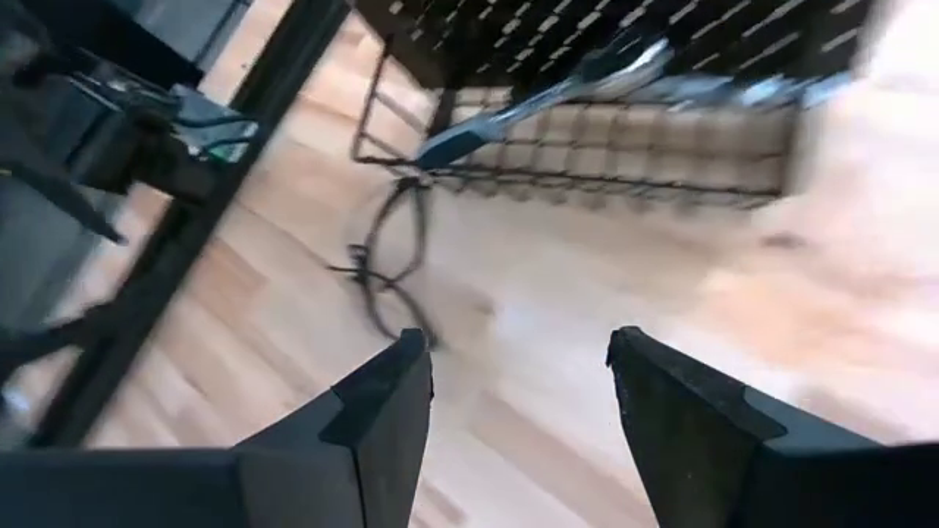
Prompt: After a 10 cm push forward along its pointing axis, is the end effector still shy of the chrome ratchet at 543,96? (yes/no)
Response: Yes.

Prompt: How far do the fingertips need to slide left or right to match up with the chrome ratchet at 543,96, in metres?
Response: right 0.030

